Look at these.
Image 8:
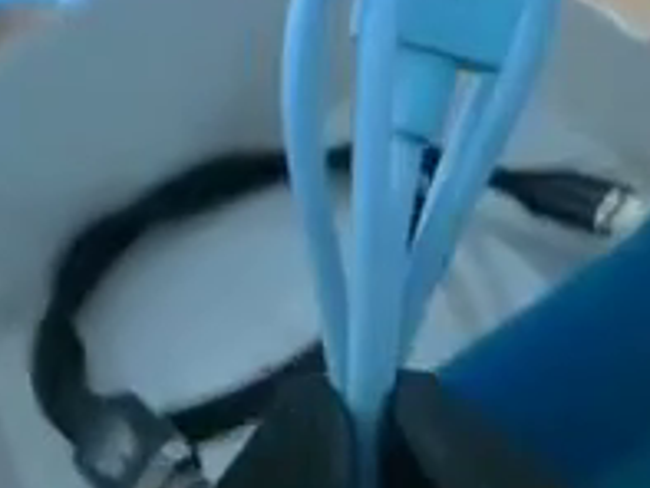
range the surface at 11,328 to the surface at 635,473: 17.9cm
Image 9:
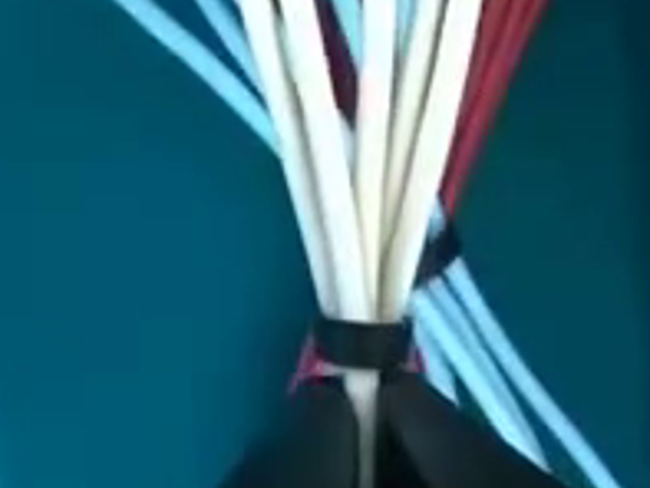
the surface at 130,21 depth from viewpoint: 16.4cm
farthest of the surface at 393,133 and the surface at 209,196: the surface at 209,196
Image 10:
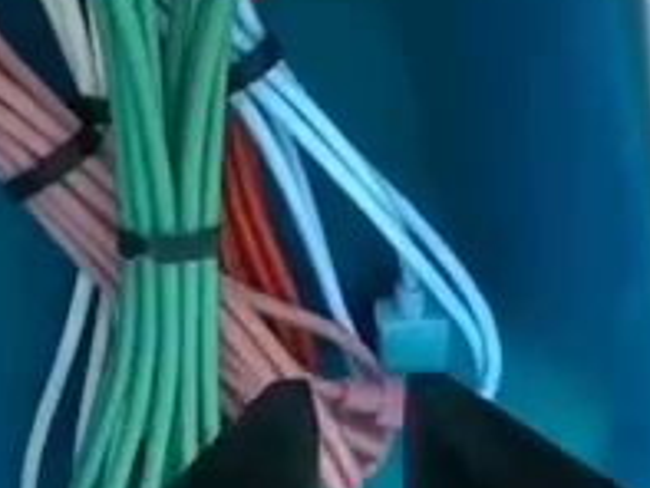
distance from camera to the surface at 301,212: 18.4cm
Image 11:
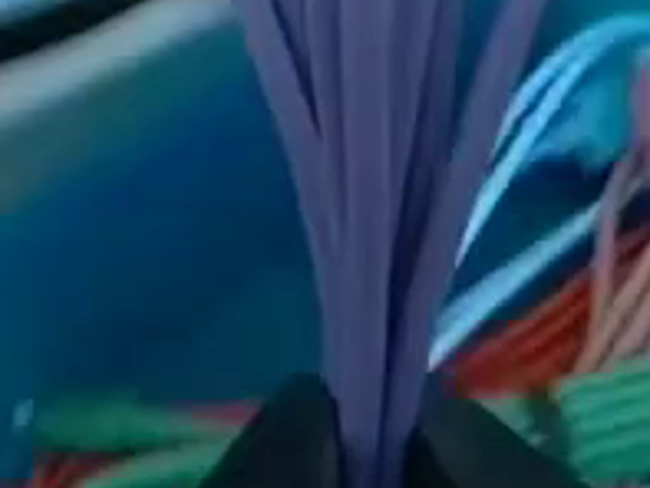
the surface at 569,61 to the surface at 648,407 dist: 6.6cm
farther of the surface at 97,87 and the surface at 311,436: the surface at 97,87
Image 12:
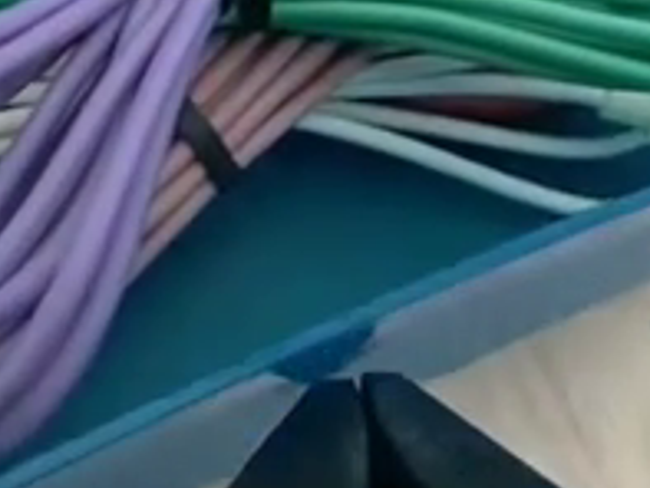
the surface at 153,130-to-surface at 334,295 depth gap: 4.6cm
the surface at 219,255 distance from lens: 17.7cm
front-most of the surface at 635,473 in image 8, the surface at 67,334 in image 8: the surface at 635,473 in image 8
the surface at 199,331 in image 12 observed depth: 17.2cm
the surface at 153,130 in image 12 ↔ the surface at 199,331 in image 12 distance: 4.9cm
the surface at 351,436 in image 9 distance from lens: 8.9cm
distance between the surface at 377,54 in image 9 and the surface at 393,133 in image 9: 0.8cm
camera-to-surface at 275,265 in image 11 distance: 20.3cm
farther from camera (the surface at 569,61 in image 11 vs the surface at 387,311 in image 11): the surface at 569,61 in image 11
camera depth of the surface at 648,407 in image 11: 17.2cm
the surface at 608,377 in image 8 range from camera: 22.0cm
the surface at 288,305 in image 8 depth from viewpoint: 29.4cm
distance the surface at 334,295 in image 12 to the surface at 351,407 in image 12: 8.3cm
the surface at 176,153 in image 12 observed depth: 14.8cm
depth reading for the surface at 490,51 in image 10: 17.7cm
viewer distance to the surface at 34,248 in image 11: 19.4cm
